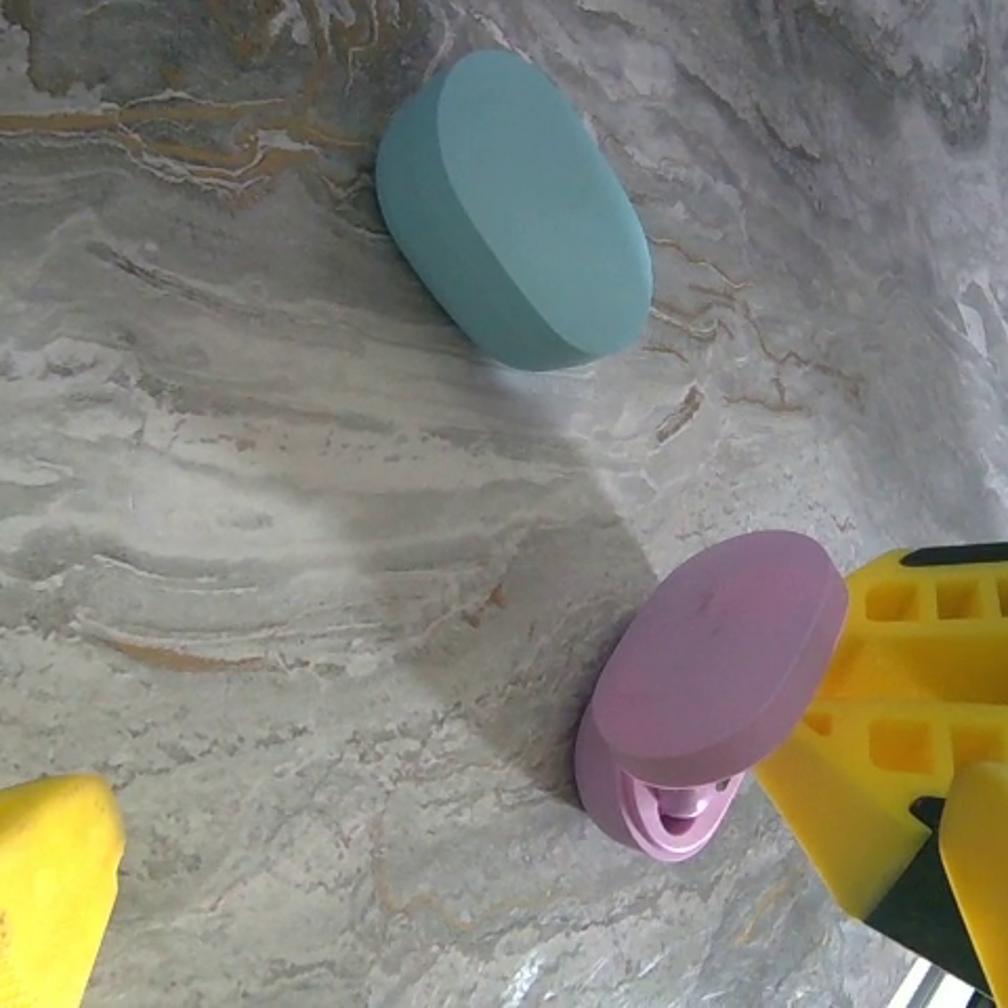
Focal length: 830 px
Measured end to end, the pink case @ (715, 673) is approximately 7.1 cm.
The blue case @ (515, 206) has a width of 4.3 cm.
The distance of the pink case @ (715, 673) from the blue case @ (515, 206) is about 8.8 cm.
